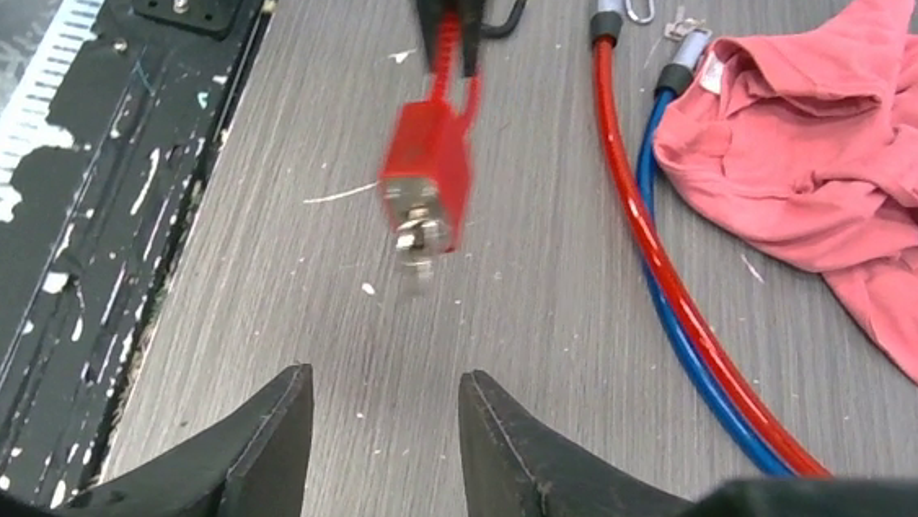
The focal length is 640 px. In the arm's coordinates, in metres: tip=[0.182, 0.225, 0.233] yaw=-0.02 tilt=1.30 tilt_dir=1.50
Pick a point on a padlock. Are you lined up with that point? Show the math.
Padlock: at (426, 175)
Going straight down, the gripper lands at: (318, 501)
Offset right in the image ≈ 0.009 m
Offset up in the image ≈ 0.053 m
Image right, in the arm's axes = (cos(yaw), sin(yaw)) = (cos(-0.02), sin(-0.02)) = (1.000, -0.020)
Image up, in the arm's axes = (-sin(yaw), cos(yaw)) = (0.020, 1.000)
Move = offset right × image right + offset up × image up = 0.009 × (1.000, -0.020) + 0.053 × (0.020, 1.000) = (0.010, 0.053) m
Target = tip + move = (0.182, 0.225) + (0.010, 0.053) = (0.192, 0.278) m
Distance to move = √(0.010² + 0.053²) = 0.054 m
Lined up (within 0.02 m)? 0.054 ≥ 0.02, so no
